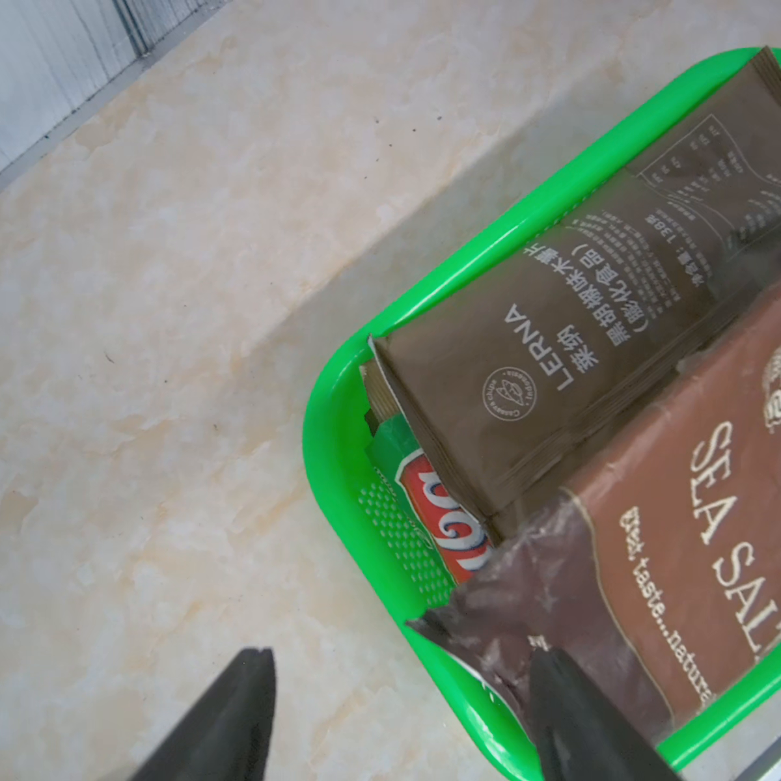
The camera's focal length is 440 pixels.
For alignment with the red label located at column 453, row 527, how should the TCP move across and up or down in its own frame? right: 3.4 cm, down: 6.3 cm
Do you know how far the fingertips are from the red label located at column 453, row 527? about 13.2 cm
